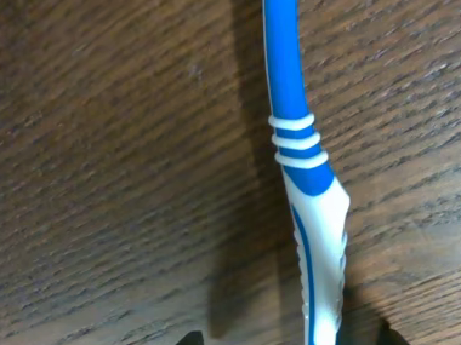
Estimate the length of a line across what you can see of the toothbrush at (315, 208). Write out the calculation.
True size ≈ 1.2 cm
Endpoints: (292, 211), (348, 204)
Size in pixels = sqrt((348 - 292)^2 + (211 - 204)^2) = 56 px
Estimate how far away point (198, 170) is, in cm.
8.6
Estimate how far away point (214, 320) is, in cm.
10.1
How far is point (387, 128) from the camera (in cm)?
7.9
